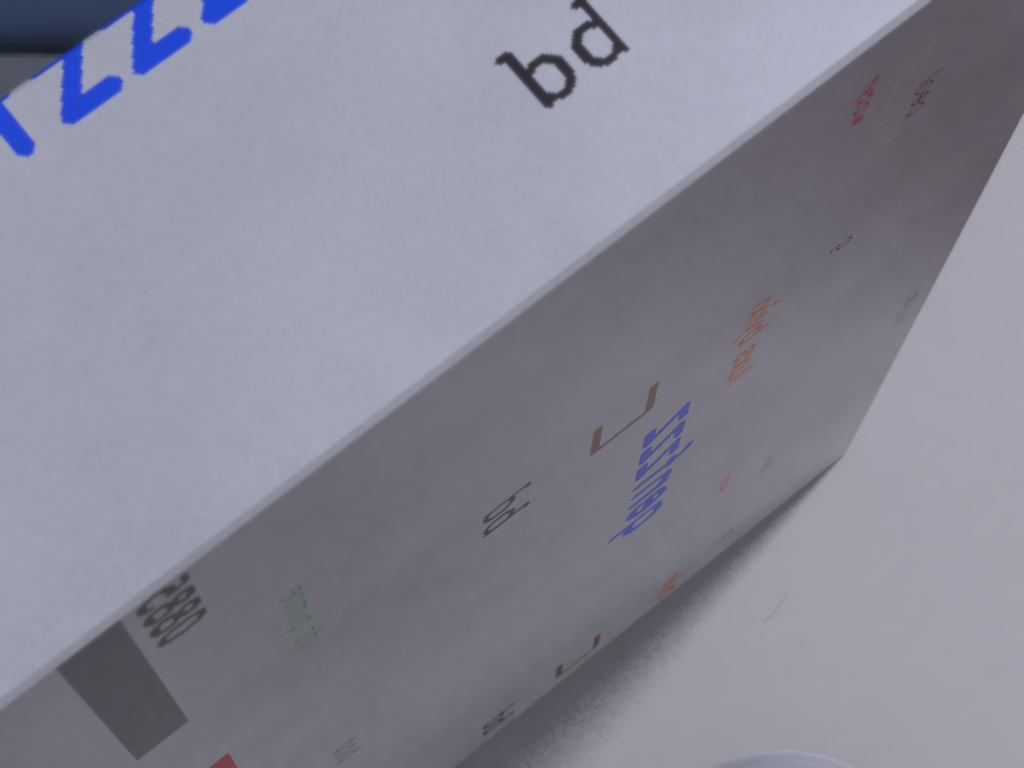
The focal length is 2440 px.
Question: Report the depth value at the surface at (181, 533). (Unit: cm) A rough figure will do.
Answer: The surface at (181, 533) appears at a camera distance of 26 centimeters.

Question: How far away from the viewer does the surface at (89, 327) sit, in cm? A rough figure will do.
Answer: The distance from the camera to the surface at (89, 327) is 26 centimeters.

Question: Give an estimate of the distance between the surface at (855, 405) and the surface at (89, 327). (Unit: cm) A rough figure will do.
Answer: The distance separating the surface at (855, 405) and the surface at (89, 327) is roughly 26 centimeters.

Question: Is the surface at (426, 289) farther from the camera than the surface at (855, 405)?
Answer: No.

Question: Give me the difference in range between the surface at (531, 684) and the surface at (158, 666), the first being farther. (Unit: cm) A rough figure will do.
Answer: From the camera, the surface at (531, 684) is more distant than the surface at (158, 666) by 22 centimeters.

